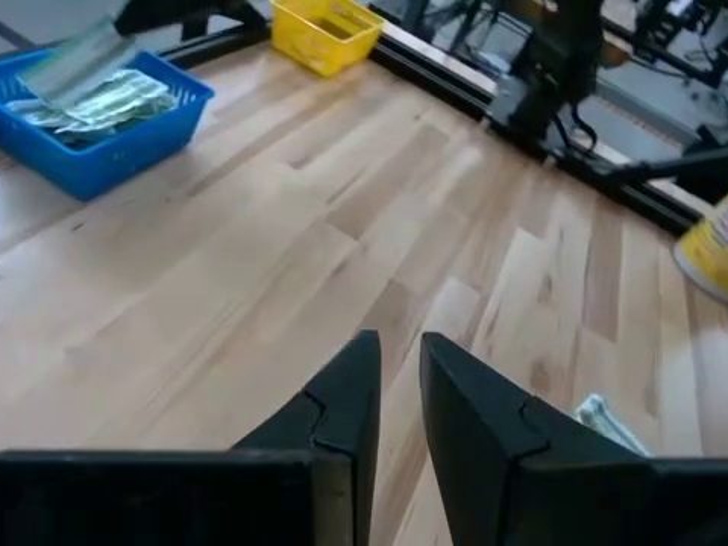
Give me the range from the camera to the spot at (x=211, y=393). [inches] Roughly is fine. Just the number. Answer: 12
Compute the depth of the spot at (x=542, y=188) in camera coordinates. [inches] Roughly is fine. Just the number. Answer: 26
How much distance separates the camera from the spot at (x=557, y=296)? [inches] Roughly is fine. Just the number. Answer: 20
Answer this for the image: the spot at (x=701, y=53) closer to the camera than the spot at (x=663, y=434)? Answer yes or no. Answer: No.
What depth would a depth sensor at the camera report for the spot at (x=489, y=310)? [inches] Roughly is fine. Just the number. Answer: 18
